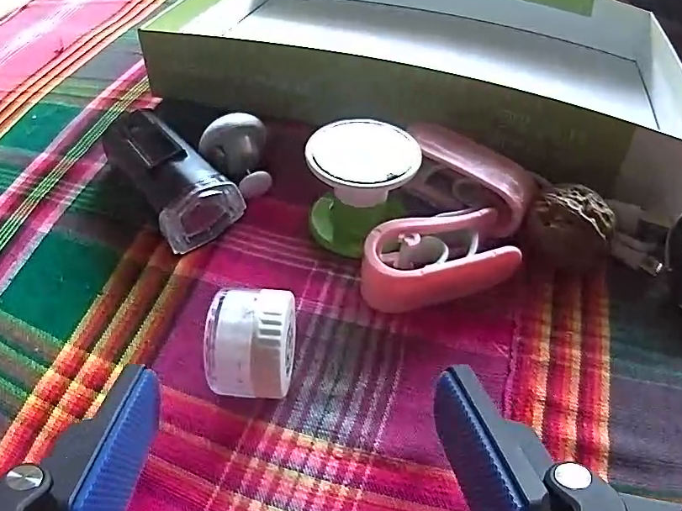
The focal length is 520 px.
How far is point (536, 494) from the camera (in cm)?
6.9
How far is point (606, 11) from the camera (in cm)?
23.6
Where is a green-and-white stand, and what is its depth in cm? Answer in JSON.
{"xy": [357, 175], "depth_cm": 14.1}
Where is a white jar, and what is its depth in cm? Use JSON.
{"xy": [252, 343], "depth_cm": 11.4}
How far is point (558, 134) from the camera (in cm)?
16.2
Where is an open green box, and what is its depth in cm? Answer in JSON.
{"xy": [431, 49], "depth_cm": 25.2}
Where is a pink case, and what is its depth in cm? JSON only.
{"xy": [444, 229], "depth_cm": 14.8}
